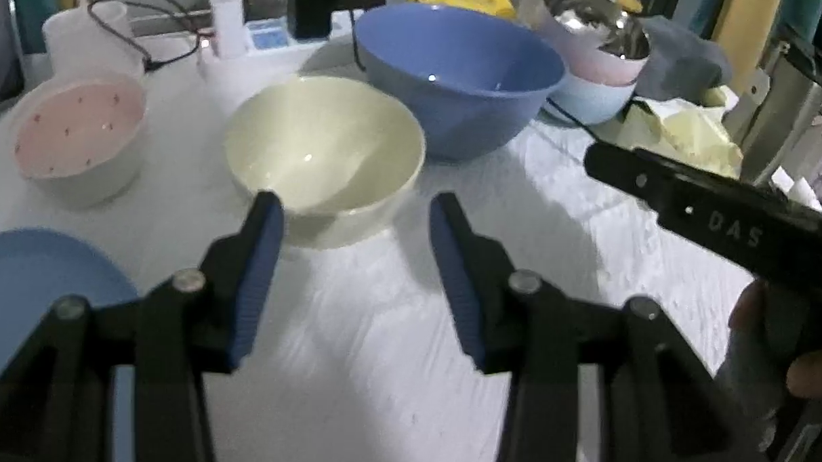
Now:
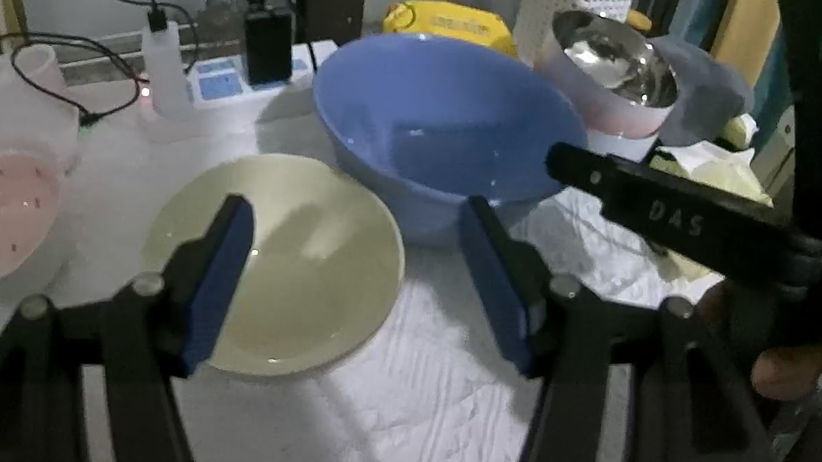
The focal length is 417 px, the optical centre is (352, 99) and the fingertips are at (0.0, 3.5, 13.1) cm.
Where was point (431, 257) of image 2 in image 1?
[445, 167]
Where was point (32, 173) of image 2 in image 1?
[110, 100]
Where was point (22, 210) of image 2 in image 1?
[97, 131]
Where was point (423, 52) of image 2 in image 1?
[441, 17]
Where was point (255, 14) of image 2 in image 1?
out of view
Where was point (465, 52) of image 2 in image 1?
[475, 19]
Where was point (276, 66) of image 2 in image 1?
[318, 24]
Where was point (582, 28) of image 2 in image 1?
out of view
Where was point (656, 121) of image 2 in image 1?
[631, 72]
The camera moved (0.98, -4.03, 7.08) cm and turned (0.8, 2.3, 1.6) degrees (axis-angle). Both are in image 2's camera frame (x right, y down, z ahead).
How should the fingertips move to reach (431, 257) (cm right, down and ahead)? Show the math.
Same point in image 1: (445, 167)
Lens distortion: too large to triangulate
Depth ≈ 24.2 cm
Right of the camera ≈ 4.9 cm
Down from the camera ≈ 9.8 cm
From the fingertips = (right, down, depth) - fingertips = (4.9, 9.8, 24.2) - (0.0, 3.5, 13.1) = (4.9, 6.3, 11.1) cm
Would closing now pinch that exact spot? no
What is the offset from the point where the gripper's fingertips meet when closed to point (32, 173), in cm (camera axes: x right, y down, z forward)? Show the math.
Same point in image 1: (110, 100)
Lens distortion: too large to triangulate
Depth ≈ 21.5 cm
Right of the camera ≈ -21.4 cm
Down from the camera ≈ 5.0 cm
From the fingertips = (right, down, depth) - fingertips = (-21.4, 5.0, 21.5) - (0.0, 3.5, 13.1) = (-21.4, 1.5, 8.4) cm
Would closing now pinch that exact spot? no
